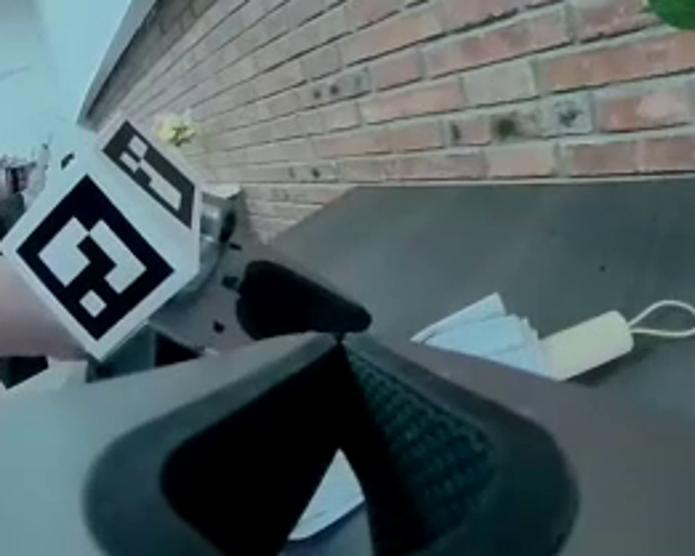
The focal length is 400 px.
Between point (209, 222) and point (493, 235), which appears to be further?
point (493, 235)

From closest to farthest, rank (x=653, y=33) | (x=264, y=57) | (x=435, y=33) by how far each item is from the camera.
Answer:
(x=653, y=33), (x=435, y=33), (x=264, y=57)

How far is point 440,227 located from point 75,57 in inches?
104.79

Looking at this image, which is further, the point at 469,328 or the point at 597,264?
the point at 597,264

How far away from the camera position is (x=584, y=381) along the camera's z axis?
27.4 cm

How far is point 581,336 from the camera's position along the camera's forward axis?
0.261 metres

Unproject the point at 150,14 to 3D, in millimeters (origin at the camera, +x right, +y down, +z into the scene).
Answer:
(-754, -929, 1177)

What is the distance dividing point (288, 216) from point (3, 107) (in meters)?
3.711

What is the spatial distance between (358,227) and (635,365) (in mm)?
461

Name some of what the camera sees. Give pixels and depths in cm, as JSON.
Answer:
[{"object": "umbrella", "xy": [517, 331], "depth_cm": 24.8}]

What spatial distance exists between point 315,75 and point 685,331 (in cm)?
74.9

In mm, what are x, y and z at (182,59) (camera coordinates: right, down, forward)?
(-586, -723, 1187)

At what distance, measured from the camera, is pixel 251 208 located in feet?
4.392

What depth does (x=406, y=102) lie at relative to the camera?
0.631m

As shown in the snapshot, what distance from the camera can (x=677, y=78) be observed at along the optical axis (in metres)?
0.342

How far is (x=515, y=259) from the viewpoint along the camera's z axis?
1.402 ft

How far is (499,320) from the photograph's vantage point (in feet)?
0.851

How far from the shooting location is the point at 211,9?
893mm
